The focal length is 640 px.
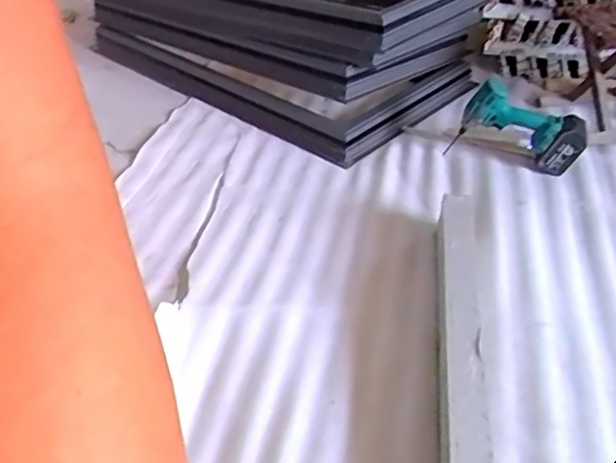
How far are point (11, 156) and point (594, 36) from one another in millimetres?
1559

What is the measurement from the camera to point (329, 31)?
1512 millimetres

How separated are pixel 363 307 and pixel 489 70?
41.10 inches

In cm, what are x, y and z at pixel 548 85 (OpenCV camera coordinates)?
(68.1, -41.2, 182.2)

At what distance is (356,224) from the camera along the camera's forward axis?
4.377 ft

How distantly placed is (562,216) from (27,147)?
4.274ft

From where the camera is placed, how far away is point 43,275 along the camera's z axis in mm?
128

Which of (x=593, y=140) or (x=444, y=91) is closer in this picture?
(x=593, y=140)

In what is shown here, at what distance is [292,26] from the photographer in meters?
1.568

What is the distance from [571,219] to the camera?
4.250 feet

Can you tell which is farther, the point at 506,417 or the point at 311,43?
the point at 311,43

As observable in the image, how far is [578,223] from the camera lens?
50.72 inches

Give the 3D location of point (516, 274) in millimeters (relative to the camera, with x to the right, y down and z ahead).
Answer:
(372, 76, 1151)

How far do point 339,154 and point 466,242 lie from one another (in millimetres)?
462

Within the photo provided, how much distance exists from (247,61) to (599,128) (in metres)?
0.905

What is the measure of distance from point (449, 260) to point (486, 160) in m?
0.461

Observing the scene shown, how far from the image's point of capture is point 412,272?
1.148 meters

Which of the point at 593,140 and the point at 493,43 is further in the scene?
the point at 493,43

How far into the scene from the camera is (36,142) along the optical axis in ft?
0.433

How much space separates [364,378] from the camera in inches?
39.88

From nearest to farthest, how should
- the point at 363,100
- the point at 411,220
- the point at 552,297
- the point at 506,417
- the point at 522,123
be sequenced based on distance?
the point at 506,417 < the point at 552,297 < the point at 411,220 < the point at 522,123 < the point at 363,100

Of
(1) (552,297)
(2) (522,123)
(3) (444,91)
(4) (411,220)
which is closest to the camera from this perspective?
(1) (552,297)

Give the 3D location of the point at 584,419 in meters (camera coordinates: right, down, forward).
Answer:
(0.401, 0.272, 0.932)
